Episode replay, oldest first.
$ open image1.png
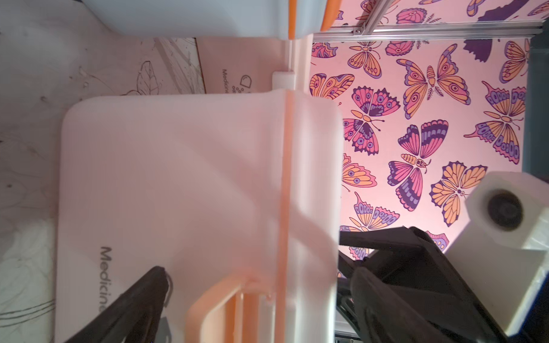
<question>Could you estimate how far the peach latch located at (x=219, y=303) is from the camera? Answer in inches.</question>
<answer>2.9</answer>
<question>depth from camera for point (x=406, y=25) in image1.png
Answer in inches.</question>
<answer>26.8</answer>
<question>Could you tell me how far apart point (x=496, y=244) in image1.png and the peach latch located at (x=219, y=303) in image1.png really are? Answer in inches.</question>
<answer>6.4</answer>
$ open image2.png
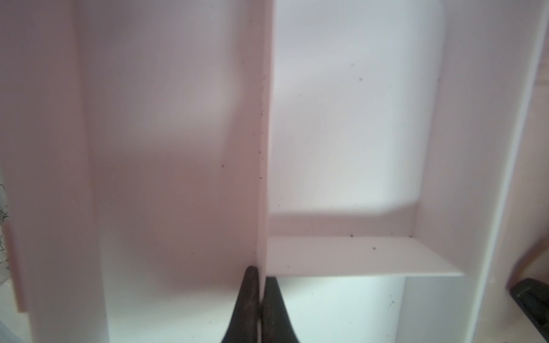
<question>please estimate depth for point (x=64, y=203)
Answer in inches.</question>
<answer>2.8</answer>
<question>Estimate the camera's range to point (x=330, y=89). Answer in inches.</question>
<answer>3.1</answer>
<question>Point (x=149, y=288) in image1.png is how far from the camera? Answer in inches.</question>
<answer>2.9</answer>
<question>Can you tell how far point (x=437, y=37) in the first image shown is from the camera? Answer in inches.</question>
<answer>27.6</answer>
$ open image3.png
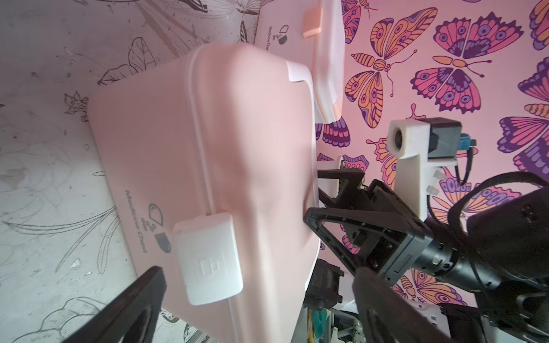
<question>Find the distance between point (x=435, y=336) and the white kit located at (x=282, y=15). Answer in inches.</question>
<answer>17.6</answer>
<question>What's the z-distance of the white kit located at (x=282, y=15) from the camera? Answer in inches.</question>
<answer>14.8</answer>
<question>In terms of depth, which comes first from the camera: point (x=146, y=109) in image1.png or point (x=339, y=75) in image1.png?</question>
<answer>point (x=146, y=109) in image1.png</answer>
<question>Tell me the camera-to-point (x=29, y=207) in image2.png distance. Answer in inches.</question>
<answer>2.5</answer>
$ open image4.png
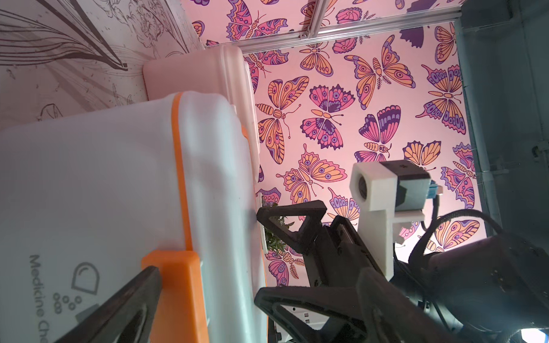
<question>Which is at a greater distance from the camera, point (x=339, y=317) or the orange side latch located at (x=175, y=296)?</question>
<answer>point (x=339, y=317)</answer>
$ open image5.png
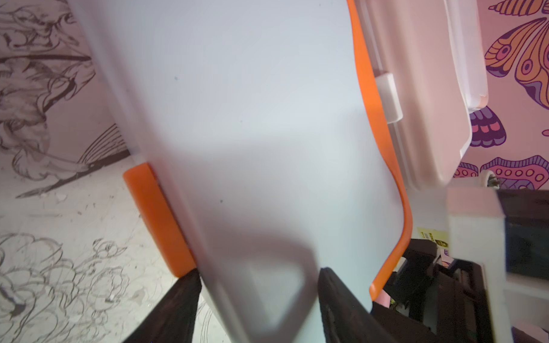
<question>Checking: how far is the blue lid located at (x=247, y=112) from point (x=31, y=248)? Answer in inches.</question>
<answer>7.8</answer>
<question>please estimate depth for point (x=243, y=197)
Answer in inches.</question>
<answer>3.0</answer>
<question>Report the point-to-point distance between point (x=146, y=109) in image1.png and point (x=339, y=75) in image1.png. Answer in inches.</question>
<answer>30.9</answer>
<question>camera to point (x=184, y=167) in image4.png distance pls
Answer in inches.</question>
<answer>4.1</answer>
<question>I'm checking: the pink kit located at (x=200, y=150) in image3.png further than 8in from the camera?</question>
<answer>No.</answer>
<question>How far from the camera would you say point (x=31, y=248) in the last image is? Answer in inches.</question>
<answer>5.5</answer>
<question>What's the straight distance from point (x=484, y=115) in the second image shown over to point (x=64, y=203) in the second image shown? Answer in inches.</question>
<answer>6.1</answer>
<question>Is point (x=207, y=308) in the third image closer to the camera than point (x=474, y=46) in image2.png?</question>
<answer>No.</answer>
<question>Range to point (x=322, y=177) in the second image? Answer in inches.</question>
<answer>3.4</answer>
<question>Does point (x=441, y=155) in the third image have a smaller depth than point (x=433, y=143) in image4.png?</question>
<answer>Yes.</answer>
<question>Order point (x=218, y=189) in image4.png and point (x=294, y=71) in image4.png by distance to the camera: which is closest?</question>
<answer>point (x=218, y=189) in image4.png</answer>
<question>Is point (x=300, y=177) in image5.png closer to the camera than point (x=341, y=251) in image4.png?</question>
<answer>Yes.</answer>
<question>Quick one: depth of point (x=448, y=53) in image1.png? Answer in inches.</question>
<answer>28.3</answer>
